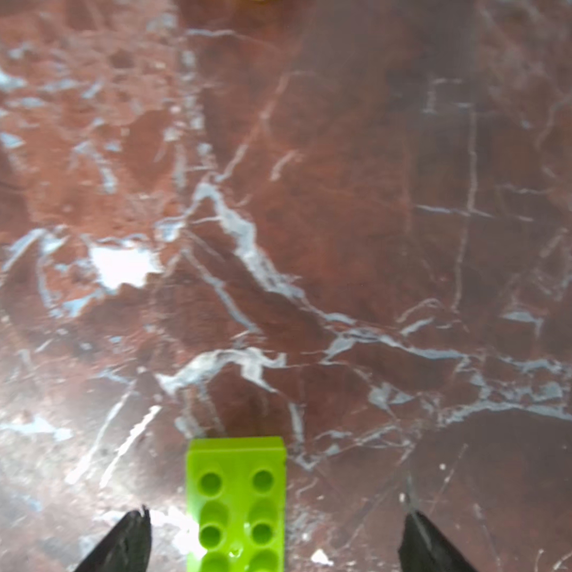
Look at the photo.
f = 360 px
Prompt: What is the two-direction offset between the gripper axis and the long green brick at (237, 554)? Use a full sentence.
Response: To center the long green brick at (237, 554) on the tool axis, the gripper moves 1.2 cm to the left and 2.7 cm down.

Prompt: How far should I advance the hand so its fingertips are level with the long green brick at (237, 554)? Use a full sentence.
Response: Depth-wise, along the approach, the long green brick at (237, 554) lies in front of the fingers by 1.0 cm.

